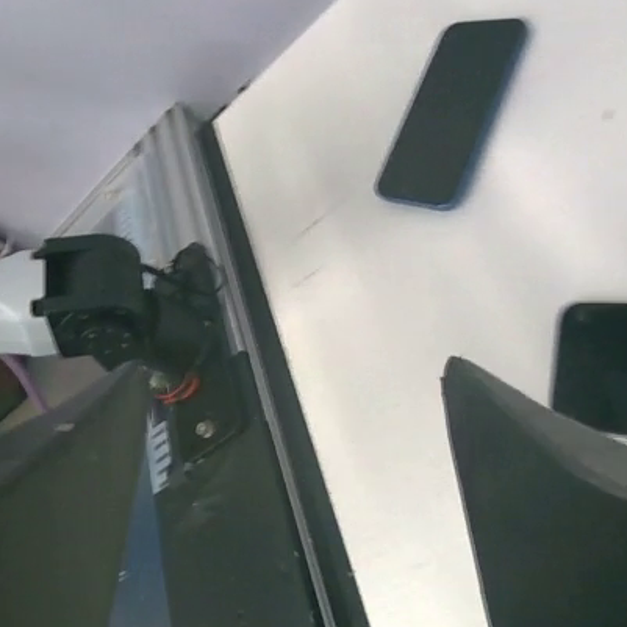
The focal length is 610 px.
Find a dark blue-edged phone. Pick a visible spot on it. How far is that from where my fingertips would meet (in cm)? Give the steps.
Where the fingertips would meet: pixel (296, 373), depth: about 14.9 cm
Dark blue-edged phone: pixel (433, 160), depth: about 42.3 cm
Forward = object depth - fingertip depth = 42.3 - 14.9 = 27.4 cm
Right of the fingertips: about 9.3 cm
Down from the fingertips: about -11.6 cm
Straight-line distance = sqrt(forward^2 + right^2 + down^2) = sqrt(27.4^2 + 9.3^2 + (-11.6)^2) = 31.2 cm
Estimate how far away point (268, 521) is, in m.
0.429
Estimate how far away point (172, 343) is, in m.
0.484
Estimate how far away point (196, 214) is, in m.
0.599
